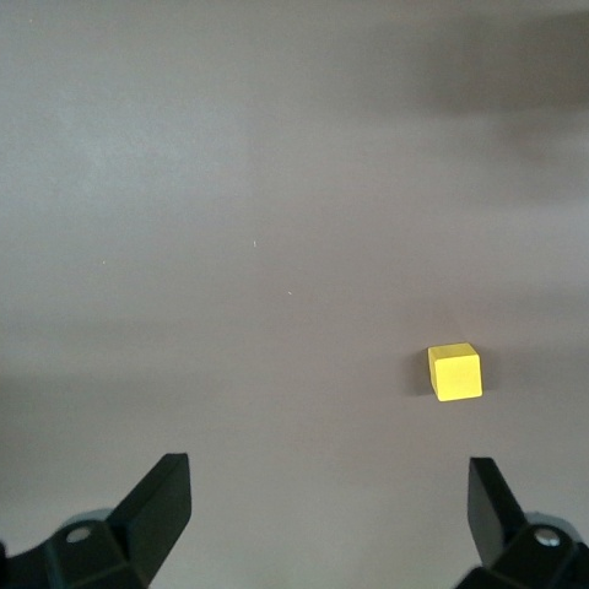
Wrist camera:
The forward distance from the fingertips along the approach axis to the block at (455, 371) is 350 millimetres.
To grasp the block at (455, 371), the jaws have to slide right.
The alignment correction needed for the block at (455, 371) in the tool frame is 113 millimetres right and 63 millimetres down.
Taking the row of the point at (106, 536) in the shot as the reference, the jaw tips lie above it.
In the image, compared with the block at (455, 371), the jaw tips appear lower.
